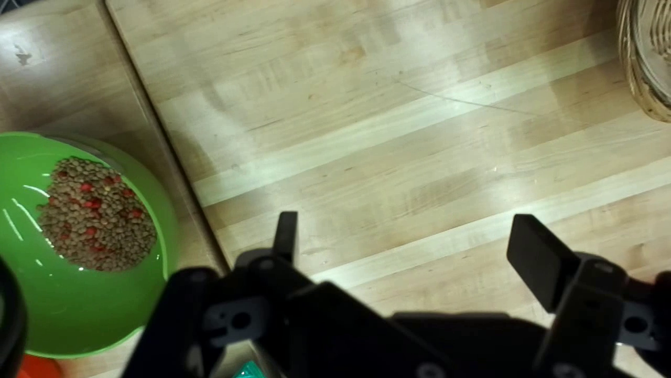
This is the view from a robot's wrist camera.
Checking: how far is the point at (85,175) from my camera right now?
Roughly 351 mm

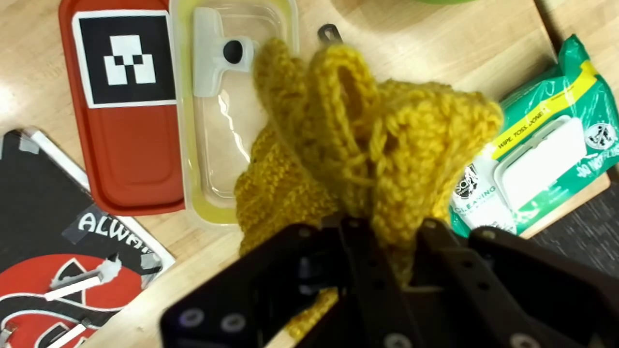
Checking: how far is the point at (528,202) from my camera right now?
Roughly 412 mm

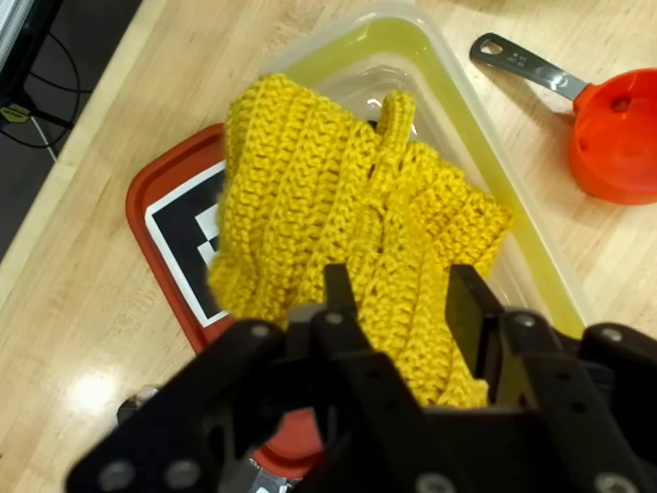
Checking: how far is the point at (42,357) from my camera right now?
Roughly 367 mm

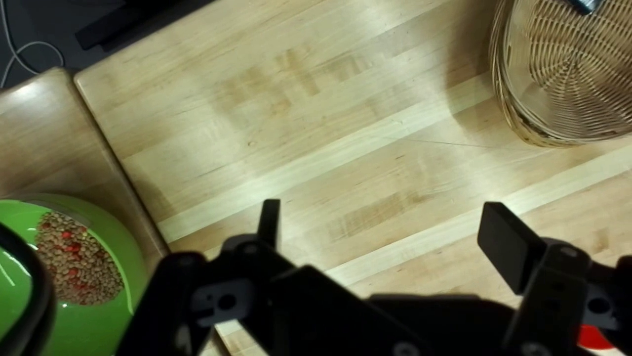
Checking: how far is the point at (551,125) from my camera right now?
Roughly 321 mm

